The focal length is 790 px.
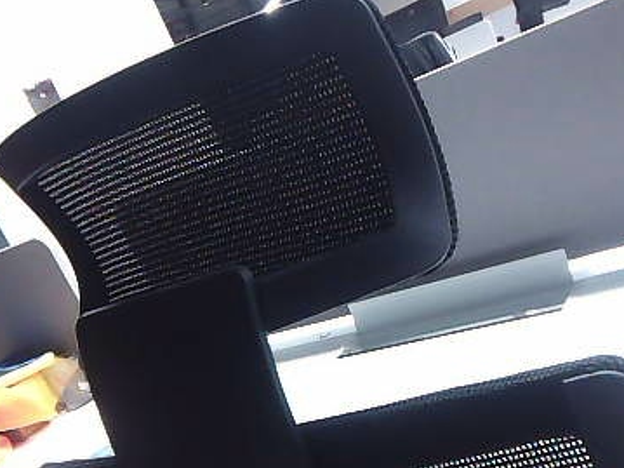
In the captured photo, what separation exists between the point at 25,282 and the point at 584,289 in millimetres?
1270

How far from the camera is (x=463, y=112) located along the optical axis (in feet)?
4.022

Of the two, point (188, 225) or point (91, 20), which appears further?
point (91, 20)

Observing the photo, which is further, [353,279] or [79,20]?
[79,20]

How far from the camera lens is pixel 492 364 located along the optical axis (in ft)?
3.432

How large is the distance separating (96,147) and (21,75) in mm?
3580

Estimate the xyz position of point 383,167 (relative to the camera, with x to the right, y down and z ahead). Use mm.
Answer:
(42, -39, 470)

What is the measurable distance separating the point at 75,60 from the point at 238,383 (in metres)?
3.968

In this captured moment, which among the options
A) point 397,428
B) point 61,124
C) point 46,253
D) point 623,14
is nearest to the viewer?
point 397,428

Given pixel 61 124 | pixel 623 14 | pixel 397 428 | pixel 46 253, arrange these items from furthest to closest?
pixel 46 253 > pixel 623 14 > pixel 61 124 > pixel 397 428

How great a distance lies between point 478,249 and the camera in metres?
1.313

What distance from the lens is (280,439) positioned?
0.417 metres

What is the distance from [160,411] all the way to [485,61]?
0.878 meters

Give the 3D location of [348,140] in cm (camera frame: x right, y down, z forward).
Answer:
(2.2, -5.5, 47.4)

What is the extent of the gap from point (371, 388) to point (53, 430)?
91.6 centimetres

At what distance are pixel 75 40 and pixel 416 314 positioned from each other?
129.83 inches

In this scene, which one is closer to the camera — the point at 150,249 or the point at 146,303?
the point at 146,303

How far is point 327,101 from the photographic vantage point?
0.472 m

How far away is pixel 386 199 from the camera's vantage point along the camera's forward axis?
473mm

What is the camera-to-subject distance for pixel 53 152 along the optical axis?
54.8cm

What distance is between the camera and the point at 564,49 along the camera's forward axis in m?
1.124

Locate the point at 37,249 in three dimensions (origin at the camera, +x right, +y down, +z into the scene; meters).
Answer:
(-0.619, 0.038, 1.827)

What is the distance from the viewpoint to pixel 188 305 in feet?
1.396
